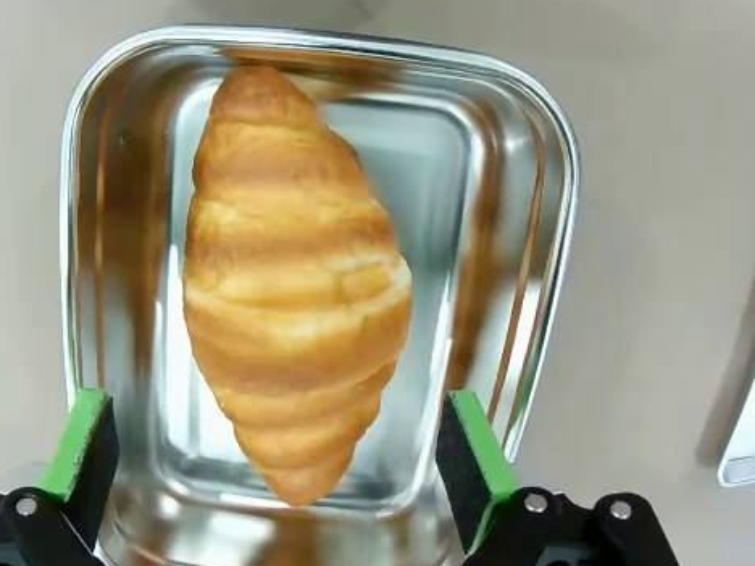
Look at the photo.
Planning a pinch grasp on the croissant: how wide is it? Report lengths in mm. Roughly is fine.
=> 66mm
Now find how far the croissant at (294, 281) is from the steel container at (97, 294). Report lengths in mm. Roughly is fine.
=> 57mm
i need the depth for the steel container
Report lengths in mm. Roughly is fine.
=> 161mm
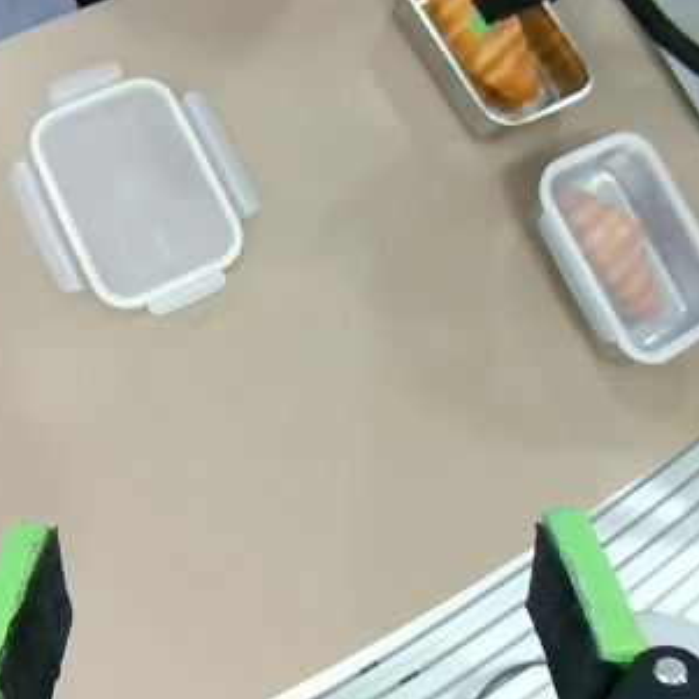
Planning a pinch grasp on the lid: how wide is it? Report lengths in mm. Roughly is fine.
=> 137mm
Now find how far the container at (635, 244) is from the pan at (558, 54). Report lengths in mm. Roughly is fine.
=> 194mm
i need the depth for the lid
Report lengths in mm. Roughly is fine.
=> 681mm
